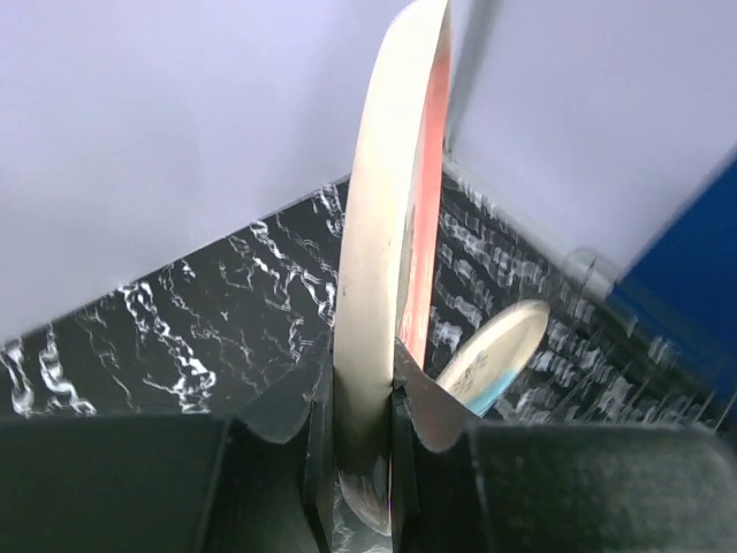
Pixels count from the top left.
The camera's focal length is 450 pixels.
Q: camera to point (304, 289) distance pls
[centimeters] No need to be exact.
A: 69cm
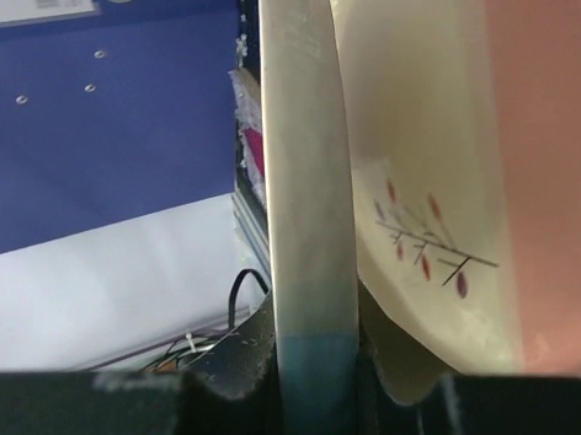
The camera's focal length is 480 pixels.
Q: camera to point (134, 359) distance pls
[centimeters] No need to be exact.
A: 79cm
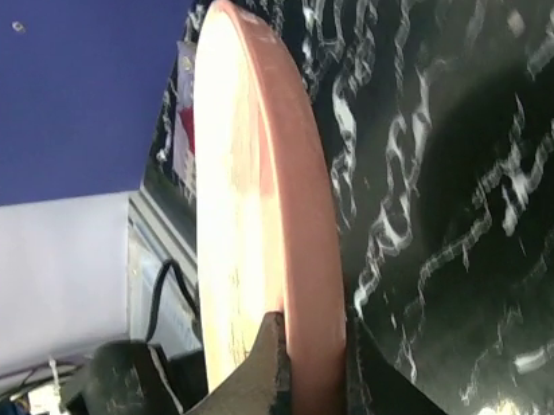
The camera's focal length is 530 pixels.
Q: camera to point (174, 269) distance pls
[centimeters] No need to be exact.
A: 59cm
